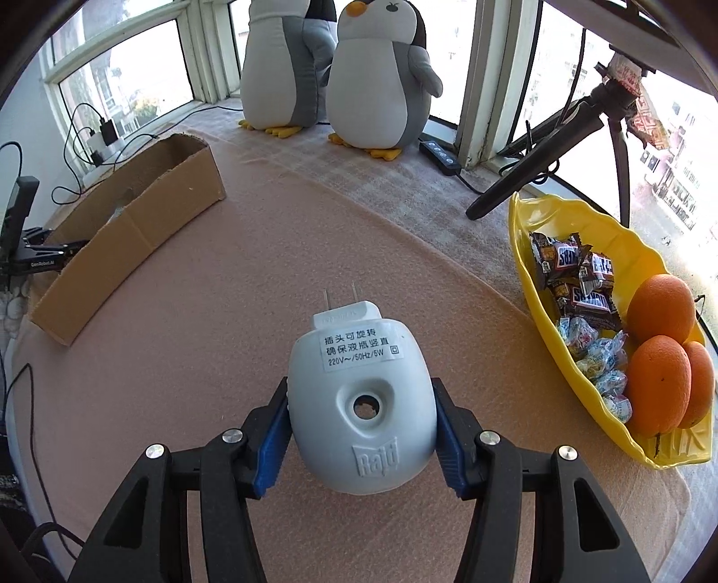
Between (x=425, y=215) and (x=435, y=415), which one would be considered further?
(x=425, y=215)

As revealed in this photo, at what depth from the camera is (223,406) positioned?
5.93 inches

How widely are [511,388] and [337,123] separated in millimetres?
333

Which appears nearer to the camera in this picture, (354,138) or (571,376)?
(571,376)

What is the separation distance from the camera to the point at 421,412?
8.2 cm

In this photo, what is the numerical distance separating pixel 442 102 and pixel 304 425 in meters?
0.399

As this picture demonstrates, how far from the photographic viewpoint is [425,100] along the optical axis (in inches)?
9.18

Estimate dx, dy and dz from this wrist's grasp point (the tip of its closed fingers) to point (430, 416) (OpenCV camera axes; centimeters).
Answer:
(2.2, -0.2, -4.4)

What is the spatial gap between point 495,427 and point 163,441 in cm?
21.3

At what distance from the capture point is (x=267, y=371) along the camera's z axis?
0.163 metres

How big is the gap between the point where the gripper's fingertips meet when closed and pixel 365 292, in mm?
80

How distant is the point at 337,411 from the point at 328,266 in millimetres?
141

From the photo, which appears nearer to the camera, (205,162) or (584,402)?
(584,402)

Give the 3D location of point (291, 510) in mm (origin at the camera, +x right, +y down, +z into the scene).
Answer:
(-38, 109, 121)

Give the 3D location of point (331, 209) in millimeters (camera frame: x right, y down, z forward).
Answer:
(-26, -92, 238)

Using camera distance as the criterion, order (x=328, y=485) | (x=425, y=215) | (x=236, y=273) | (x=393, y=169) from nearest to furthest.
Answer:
(x=328, y=485) → (x=236, y=273) → (x=425, y=215) → (x=393, y=169)

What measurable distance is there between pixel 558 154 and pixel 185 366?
32.2 centimetres

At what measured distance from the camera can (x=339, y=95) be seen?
250 millimetres

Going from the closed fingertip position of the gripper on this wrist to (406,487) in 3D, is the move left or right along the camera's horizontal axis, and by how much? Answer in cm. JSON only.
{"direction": "right", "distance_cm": 2.4}

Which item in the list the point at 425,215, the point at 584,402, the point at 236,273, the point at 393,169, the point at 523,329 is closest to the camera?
the point at 584,402

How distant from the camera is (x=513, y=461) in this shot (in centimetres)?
6.1

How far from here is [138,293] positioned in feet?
0.642

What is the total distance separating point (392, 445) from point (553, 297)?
0.560 feet

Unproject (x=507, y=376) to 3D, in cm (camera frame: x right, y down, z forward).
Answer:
(9.5, 4.2, 15.8)

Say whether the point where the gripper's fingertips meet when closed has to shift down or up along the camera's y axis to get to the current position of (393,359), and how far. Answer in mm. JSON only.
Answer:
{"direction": "up", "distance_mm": 21}

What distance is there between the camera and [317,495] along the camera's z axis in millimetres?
126

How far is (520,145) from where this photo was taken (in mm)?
226
